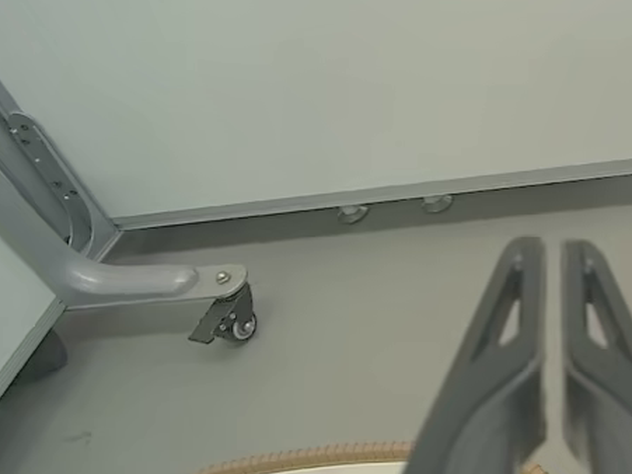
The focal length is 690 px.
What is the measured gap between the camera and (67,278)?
841 millimetres

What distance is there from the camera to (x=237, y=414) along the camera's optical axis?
75.1 centimetres

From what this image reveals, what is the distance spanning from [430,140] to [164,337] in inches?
15.30

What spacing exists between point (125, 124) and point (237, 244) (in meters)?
0.212

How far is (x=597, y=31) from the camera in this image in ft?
1.982

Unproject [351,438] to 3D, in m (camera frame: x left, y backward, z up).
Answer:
(-0.034, -0.668, -0.187)

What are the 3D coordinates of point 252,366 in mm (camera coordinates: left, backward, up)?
(62, -793, -138)

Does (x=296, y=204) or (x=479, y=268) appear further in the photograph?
(x=296, y=204)

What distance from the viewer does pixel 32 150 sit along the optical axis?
90.7 cm

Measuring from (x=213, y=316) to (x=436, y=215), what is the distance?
280mm

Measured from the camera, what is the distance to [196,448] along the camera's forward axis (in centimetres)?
73.9

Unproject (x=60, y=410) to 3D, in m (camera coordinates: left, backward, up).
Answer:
(0.266, -0.867, -0.188)

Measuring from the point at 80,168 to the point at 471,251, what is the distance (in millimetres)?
478

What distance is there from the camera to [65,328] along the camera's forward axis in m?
0.980

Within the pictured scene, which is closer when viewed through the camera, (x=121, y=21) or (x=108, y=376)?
(x=121, y=21)

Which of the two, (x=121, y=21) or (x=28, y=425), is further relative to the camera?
(x=28, y=425)

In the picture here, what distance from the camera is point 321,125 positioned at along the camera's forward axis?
77.9 centimetres

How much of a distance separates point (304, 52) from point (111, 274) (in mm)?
323

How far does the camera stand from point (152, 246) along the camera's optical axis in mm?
1050

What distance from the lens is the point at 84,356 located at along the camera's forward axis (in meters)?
0.920

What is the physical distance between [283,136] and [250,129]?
37 mm
